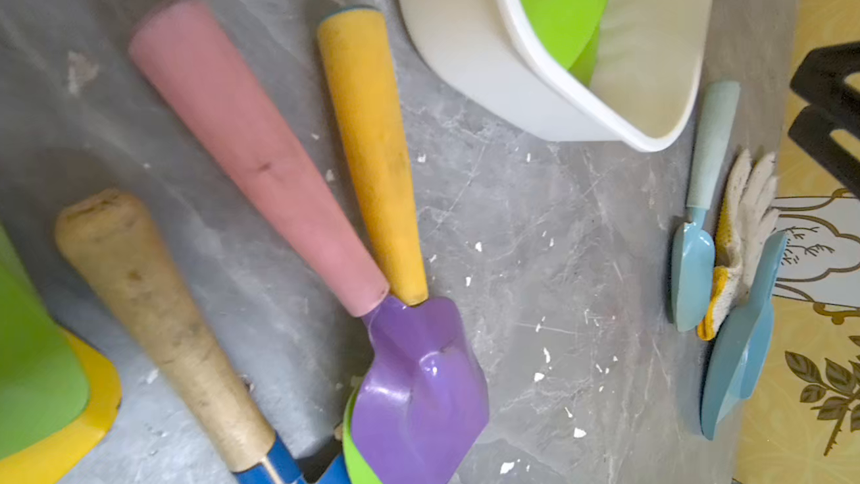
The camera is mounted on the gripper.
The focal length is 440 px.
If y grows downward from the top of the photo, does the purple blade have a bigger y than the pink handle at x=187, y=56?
yes

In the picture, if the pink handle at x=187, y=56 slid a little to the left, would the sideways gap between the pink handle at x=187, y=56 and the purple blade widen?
yes

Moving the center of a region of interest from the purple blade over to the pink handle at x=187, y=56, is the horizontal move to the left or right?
left

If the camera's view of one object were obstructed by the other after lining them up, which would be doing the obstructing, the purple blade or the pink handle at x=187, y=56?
the pink handle

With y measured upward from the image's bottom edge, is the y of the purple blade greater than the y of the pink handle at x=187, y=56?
no

